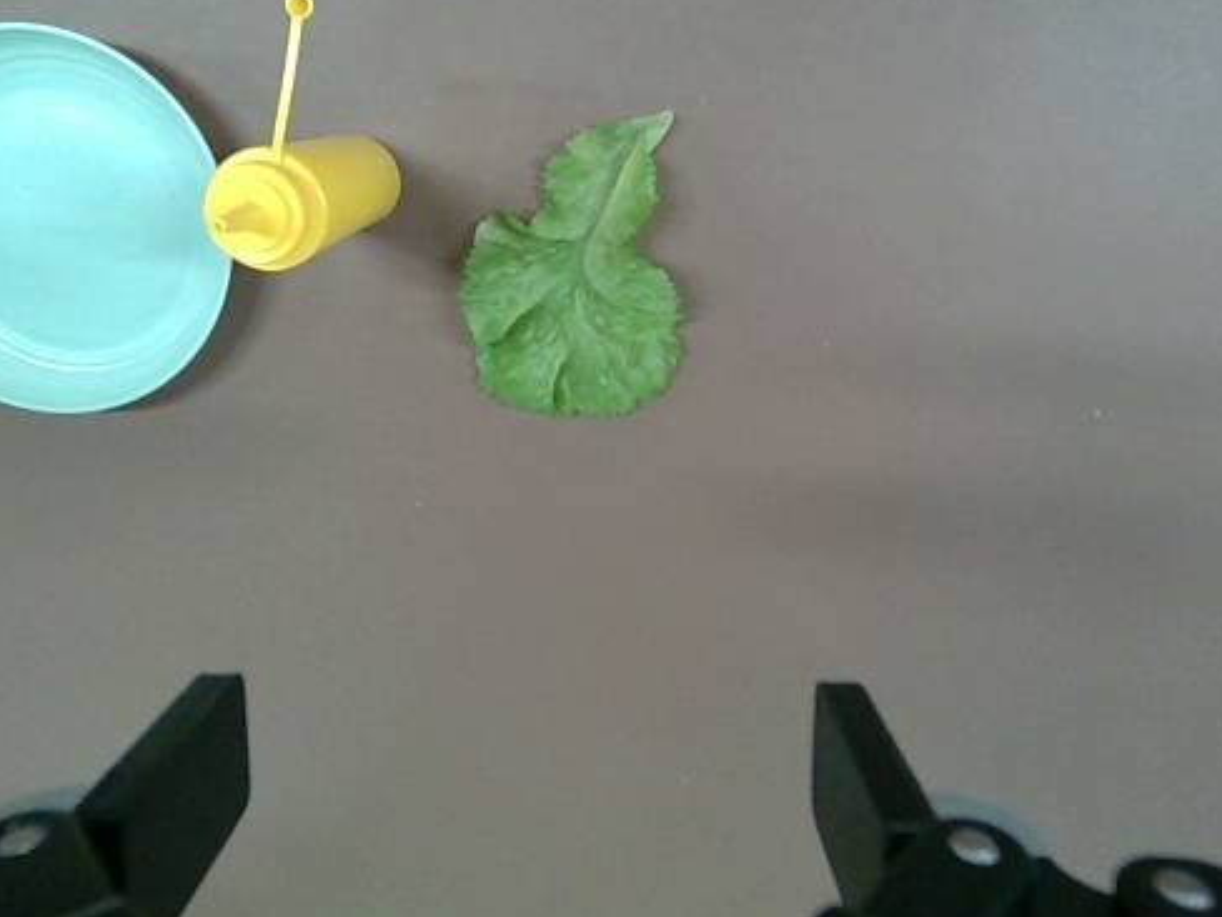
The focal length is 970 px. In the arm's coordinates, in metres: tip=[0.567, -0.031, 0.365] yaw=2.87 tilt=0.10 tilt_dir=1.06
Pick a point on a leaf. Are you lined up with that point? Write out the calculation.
Leaf: at (572, 314)
Going straight down, the gripper lands at: (590, 318)
Gap right in the image ≈ -0.010 m
Gap up in the image ≈ 0.002 m
Image right, in the arm's axes = (cos(yaw), sin(yaw)) = (cos(2.87), sin(2.87)) = (-0.963, 0.268)
Image up, in the arm's axes = (-sin(yaw), cos(yaw)) = (-0.268, -0.963)
Move = gap right × image right + gap up × image up = -0.010 × (-0.963, 0.268) + 0.002 × (-0.268, -0.963) = (0.009, -0.005) m
Goal = tip + move = (0.567, -0.031) + (0.009, -0.005) = (0.576, -0.036) m
Distance to move = √(0.009² + (-0.005)²) = 0.010 m
Lined up (within 0.02 m)? 0.010 < 0.02, so yes
